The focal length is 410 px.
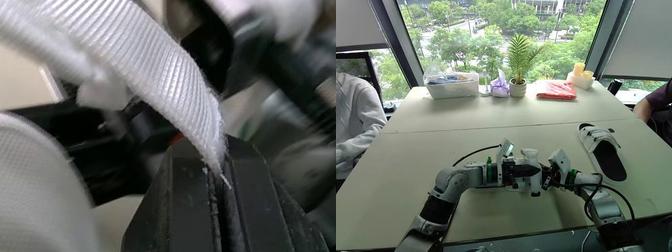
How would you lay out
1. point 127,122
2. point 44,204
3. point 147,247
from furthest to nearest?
point 127,122 > point 44,204 > point 147,247

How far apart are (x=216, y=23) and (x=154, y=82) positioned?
2.08 inches

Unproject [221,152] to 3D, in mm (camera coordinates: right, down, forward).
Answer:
(10, 5, 79)

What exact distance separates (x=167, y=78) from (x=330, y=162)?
0.496 ft

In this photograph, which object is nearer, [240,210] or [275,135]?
[240,210]

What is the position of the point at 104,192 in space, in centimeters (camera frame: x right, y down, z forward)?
(-2.4, 2.5, 15.1)

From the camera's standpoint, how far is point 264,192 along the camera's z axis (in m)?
0.07

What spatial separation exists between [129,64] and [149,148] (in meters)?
0.07

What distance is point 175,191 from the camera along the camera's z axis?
0.07m

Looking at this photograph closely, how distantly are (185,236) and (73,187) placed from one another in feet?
0.18

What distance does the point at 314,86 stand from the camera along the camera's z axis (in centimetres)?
12.0

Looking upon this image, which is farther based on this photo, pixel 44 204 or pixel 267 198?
pixel 44 204

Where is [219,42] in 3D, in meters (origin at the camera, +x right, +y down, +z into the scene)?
(0.015, -0.025, 0.121)

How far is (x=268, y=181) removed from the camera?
2.80 inches

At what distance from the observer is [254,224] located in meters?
0.06

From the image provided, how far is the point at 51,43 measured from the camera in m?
0.07

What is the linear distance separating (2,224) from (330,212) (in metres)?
0.19

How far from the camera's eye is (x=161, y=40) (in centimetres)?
7.5

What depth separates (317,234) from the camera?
0.07 metres

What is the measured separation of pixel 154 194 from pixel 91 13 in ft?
0.11

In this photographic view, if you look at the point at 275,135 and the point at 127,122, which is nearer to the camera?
the point at 127,122

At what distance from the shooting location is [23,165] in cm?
10.0

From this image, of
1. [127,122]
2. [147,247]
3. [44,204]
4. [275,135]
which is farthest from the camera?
[275,135]
